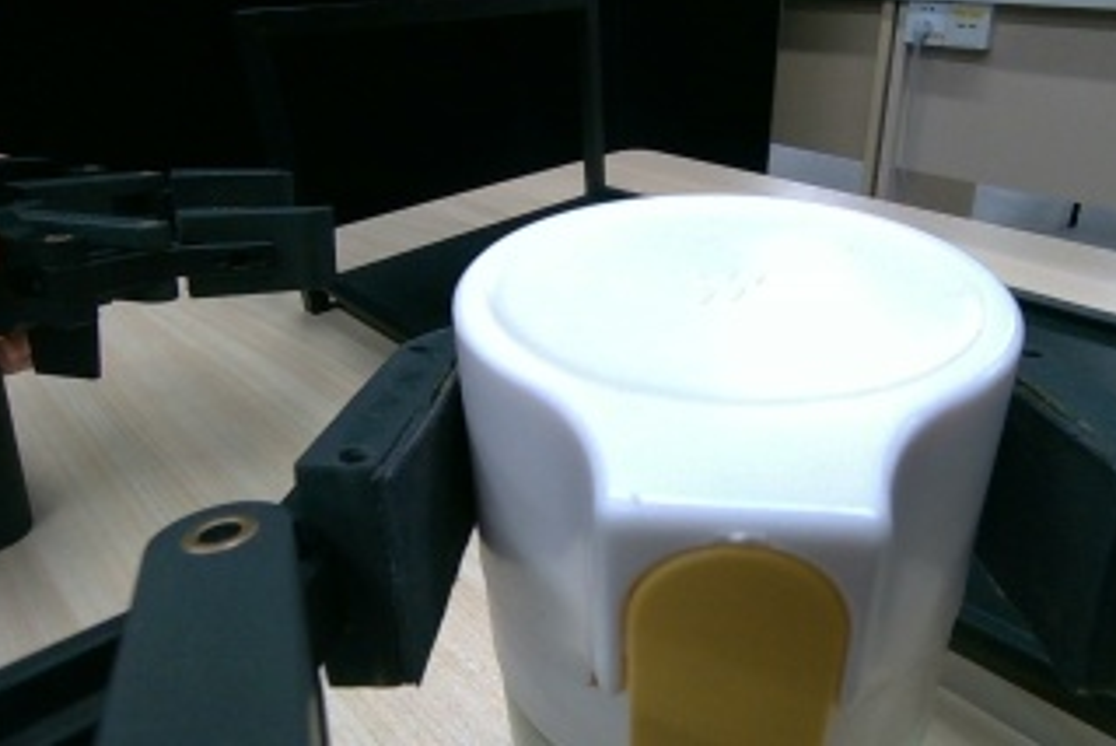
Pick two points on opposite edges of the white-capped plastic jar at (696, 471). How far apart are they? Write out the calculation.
Real span: about 5.3 cm
Edges: (477, 471), (988, 471)
Span in pixels = 988 - 477 = 511 px
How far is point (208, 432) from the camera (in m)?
0.309
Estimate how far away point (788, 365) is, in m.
0.071
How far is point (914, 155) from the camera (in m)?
1.594
